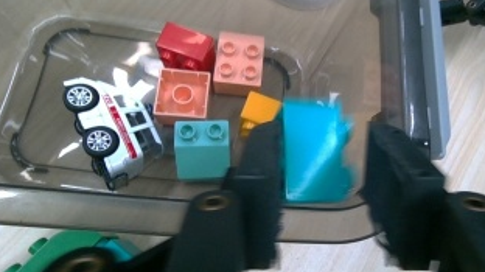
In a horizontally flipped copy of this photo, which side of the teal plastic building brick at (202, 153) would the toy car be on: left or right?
Right
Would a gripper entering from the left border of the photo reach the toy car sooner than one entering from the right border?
Yes
